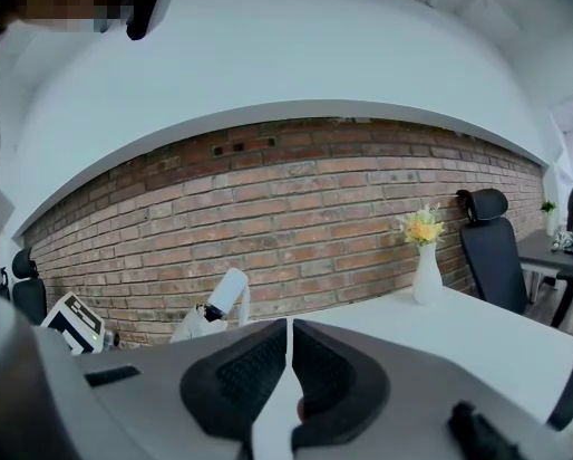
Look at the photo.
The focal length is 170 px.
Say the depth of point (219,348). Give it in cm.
6.0 cm
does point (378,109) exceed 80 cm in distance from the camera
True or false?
False
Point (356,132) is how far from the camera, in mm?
575 mm
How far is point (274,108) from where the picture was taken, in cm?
45.9 cm
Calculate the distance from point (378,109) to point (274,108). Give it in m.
0.358 m
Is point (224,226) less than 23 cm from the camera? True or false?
False
